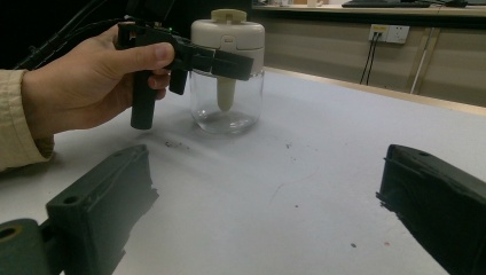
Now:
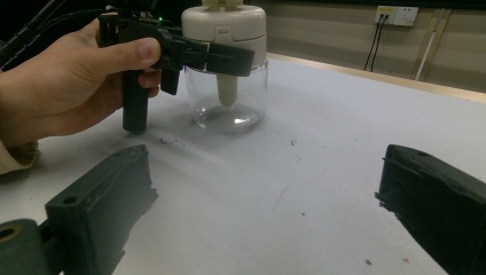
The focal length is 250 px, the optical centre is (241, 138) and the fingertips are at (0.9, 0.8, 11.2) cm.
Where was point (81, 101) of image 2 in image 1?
[101, 97]
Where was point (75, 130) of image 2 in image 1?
[93, 123]
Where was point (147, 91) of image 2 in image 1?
[155, 92]
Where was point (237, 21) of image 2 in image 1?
[241, 32]
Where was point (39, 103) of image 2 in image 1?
[66, 97]
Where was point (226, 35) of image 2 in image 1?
[231, 44]
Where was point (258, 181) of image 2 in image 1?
[255, 178]
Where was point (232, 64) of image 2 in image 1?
[234, 69]
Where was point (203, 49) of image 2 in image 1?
[210, 55]
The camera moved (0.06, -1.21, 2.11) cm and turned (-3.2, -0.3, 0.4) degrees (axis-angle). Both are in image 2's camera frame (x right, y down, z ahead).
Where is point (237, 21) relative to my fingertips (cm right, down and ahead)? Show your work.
Match in image 1: (241, 32)
Lens distortion: small
Without the rotation = (241, 32) rotated by (3.2, 0.3, -0.4) degrees = (242, 15)
Parallax in y = 15 - 21 = -6 px, too small to triangulate
Depth ≈ 20.6 cm
Right of the camera = (x - centre x) × depth / focal length = (237 - 241) × 20.6 / 250 = -0.3 cm
Down from the camera = (y - centre y) × depth / focal length = (21 - 138) × 20.6 / 250 = -9.6 cm
Offset = (right, down, depth) - fingertips = (-0.3, -9.6, 20.6) - (0.9, 0.8, 11.2) = (-1.2, -10.4, 9.4) cm
Between the fingers? no
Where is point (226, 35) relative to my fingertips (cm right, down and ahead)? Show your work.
Match in image 1: (231, 44)
Lens distortion: small
Without the rotation = (231, 44) rotated by (3.2, 0.3, -0.4) degrees = (231, 28)
Parallax in y = 28 - 35 = -7 px, too small to triangulate
Depth ≈ 20.8 cm
Right of the camera = (x - centre x) × depth / focal length = (226 - 241) × 20.8 / 250 = -1.2 cm
Down from the camera = (y - centre y) × depth / focal length = (35 - 138) × 20.8 / 250 = -8.6 cm
Offset = (right, down, depth) - fingertips = (-1.2, -8.6, 20.8) - (0.9, 0.8, 11.2) = (-2.1, -9.4, 9.6) cm
Between the fingers? no
